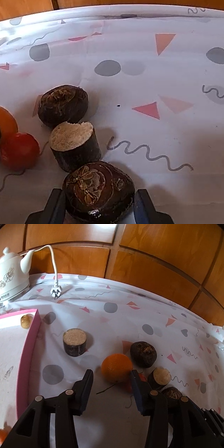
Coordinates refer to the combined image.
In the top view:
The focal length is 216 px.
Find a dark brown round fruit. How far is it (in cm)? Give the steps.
Pixel: (99, 195)
Edge pixels: (72, 172), (124, 217)
Apparent span = √((124 - 72)² + (217 - 172)²) = 69 px
Physical span ≈ 4.1 cm
Distance from the camera = focal length · physical span / apparent span = 216 · 4.1 / 69 = 12.8 cm
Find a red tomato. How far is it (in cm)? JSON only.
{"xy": [19, 150], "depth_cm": 15.0}
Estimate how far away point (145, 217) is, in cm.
9.3
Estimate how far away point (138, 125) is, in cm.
17.8
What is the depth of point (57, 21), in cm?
36.4
